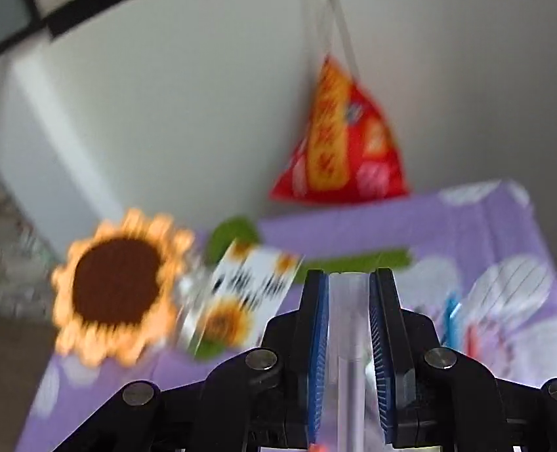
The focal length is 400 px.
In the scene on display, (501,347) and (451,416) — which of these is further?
(501,347)

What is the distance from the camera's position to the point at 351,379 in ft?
0.410

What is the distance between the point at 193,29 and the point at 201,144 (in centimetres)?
20.4

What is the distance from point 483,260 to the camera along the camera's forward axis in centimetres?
35.2

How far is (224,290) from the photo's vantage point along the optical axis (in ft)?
1.337

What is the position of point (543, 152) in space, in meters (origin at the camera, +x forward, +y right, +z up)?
(0.595, 0.465, 0.122)

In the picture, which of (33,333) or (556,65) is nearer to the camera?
(556,65)

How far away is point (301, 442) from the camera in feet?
0.241

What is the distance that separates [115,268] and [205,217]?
39.1cm

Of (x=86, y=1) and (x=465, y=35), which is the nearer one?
(x=465, y=35)

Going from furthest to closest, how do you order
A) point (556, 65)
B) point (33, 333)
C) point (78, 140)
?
point (33, 333) > point (78, 140) > point (556, 65)

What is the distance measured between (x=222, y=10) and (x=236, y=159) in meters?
0.260

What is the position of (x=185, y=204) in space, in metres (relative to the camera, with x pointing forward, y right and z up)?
(0.788, -0.185, 0.040)

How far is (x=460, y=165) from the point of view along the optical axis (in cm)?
64.2

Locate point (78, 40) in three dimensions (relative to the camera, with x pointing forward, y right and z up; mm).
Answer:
(579, -356, 298)

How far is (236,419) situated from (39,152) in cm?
78.4

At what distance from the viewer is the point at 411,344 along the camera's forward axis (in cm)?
8.6

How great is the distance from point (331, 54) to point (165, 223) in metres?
0.331

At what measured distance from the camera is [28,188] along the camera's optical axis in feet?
2.480

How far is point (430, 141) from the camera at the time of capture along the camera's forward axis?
0.620m

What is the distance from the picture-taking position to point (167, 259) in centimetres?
44.2

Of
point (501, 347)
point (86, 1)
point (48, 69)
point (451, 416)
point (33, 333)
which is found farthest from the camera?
point (33, 333)

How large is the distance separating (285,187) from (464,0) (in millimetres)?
373
